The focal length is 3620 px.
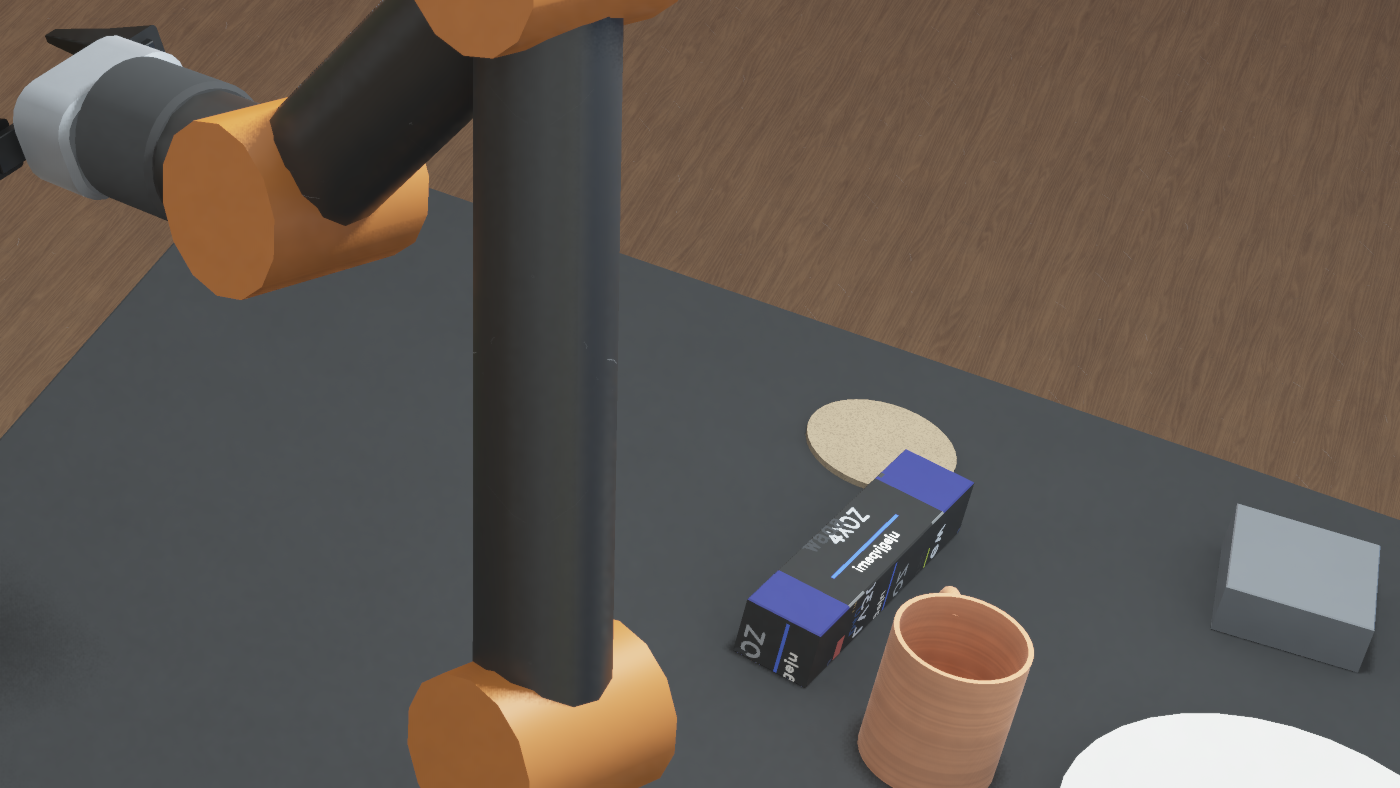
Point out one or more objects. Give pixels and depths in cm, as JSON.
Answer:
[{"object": "coaster", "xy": [872, 439], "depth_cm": 222.0}, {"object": "box", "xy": [1297, 588], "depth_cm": 213.3}]

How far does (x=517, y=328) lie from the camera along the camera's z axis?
5.293ft

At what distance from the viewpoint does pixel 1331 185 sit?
456.3cm

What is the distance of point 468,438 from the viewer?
213.6 centimetres

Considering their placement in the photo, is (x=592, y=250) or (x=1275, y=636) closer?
(x=592, y=250)

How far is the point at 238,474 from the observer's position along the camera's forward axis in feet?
6.750

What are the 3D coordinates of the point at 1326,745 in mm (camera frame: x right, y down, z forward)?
(352, 198, 2038)

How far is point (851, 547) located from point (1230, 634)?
24.5 centimetres

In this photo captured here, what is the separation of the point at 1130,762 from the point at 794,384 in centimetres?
38.3

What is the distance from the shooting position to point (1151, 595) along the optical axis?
2.154m

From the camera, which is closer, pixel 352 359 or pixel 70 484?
pixel 70 484

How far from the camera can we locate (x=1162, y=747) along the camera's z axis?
200.9 cm

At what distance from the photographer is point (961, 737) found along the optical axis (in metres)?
1.925

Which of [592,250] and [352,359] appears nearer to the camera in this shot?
[592,250]

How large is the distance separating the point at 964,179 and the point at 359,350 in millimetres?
2257

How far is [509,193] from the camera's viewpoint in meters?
1.591

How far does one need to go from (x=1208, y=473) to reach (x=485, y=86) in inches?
32.70

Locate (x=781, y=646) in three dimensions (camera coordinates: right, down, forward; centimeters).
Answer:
(4.5, 13.9, 200.2)
